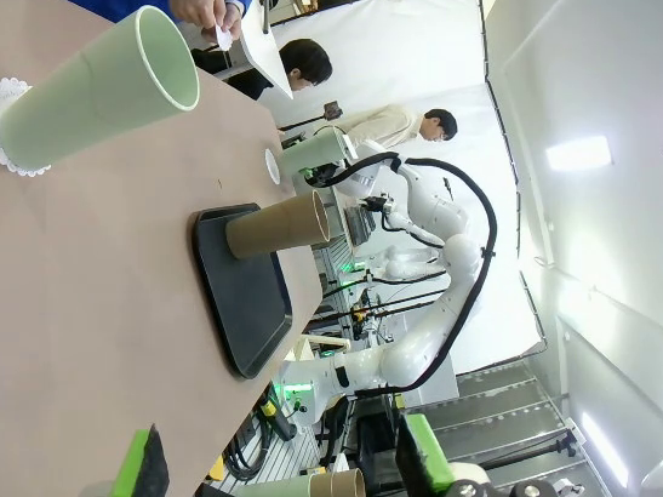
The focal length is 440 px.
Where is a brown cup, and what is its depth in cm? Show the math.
Position in the image: (295, 222)
Edges: (270, 206), (282, 249)
Apparent span = √((282 - 270)² + (249 - 206)²) = 45 px
Actual span ≈ 7.1 cm
Depth = focal length · actual span / apparent span = 440 · 7.1 / 45 = 69.4 cm
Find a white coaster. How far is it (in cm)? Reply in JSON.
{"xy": [4, 92], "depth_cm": 30.5}
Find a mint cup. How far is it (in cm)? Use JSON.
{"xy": [133, 79], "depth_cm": 25.4}
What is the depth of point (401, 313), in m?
2.815
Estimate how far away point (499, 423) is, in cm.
403.7
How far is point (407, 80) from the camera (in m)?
2.880
